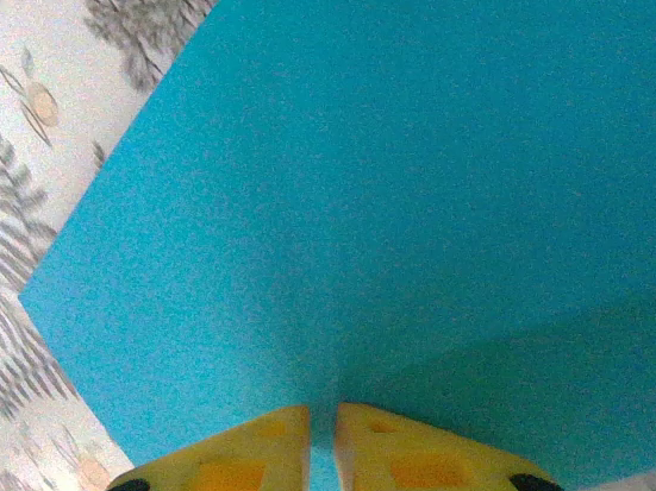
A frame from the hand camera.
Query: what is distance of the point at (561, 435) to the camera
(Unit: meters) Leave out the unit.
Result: 0.075
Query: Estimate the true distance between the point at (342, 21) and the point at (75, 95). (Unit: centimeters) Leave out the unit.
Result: 5.7
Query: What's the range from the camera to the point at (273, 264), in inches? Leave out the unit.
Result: 3.4
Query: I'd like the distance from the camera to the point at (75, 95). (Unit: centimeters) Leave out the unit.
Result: 9.2
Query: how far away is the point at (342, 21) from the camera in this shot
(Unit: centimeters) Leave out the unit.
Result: 6.8
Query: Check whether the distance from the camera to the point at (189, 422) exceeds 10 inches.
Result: No
